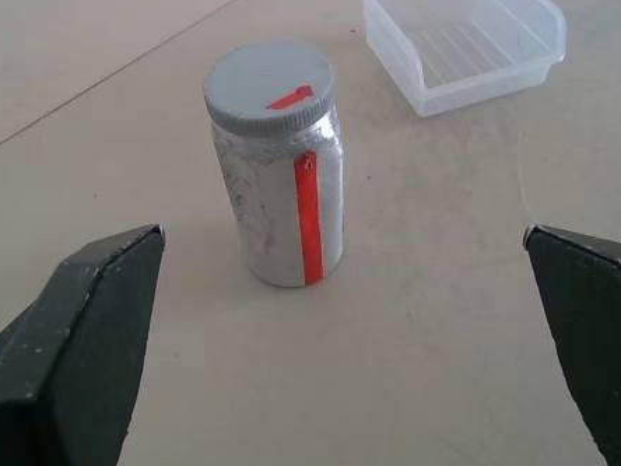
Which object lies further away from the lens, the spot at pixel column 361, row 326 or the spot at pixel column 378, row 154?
spot at pixel column 378, row 154
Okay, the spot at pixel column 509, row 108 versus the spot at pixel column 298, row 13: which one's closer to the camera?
spot at pixel column 509, row 108
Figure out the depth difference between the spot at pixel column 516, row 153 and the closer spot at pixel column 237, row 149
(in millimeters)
113
